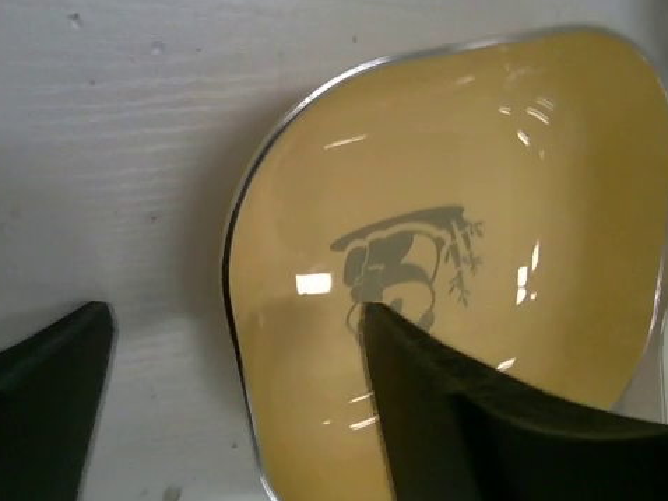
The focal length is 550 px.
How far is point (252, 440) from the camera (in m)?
0.183
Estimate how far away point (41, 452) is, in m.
0.103
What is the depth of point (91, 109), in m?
0.137
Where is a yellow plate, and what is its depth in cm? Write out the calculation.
Location: (480, 188)
Edge pixels: (230, 322), (662, 251)
Span in the image = √((662 − 230)² + (322 − 251)²) = 438 px
Actual span ≈ 14.4 cm
Depth = focal length × actual span / span in the image = 550 × 14.4 / 438 = 18.1 cm
